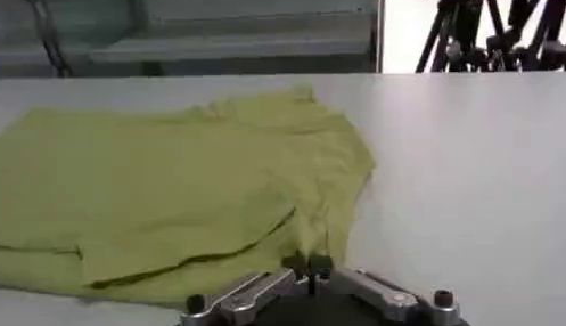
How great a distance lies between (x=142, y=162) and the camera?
432mm

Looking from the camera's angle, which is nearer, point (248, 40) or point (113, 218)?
point (113, 218)

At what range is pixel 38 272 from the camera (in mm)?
287

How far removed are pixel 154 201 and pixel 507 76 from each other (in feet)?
1.690

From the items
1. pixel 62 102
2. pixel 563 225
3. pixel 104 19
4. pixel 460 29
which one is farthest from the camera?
pixel 104 19

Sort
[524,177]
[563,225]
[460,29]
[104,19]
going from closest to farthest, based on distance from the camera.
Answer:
[563,225] → [524,177] → [460,29] → [104,19]

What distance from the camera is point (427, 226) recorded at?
288mm

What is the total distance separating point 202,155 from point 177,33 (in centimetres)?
107.7

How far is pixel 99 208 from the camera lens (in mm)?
358

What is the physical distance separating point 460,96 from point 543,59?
2.643 ft

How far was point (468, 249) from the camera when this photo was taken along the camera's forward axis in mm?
262

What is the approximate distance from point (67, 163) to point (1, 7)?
5.601ft

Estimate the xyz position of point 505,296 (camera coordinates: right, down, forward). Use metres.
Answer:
(0.138, 0.083, 0.223)

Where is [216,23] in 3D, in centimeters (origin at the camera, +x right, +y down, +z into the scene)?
(-24.2, -51.1, 142.5)

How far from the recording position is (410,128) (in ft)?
1.429

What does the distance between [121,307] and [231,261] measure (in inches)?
3.12

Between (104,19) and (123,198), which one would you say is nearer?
(123,198)

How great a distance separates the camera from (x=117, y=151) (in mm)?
464

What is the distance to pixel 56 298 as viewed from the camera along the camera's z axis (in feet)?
0.875

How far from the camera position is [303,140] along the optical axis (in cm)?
42.7

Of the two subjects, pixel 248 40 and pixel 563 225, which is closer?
pixel 563 225

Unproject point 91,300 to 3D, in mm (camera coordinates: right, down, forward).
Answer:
(-133, 96, 262)

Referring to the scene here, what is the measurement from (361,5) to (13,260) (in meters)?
1.302
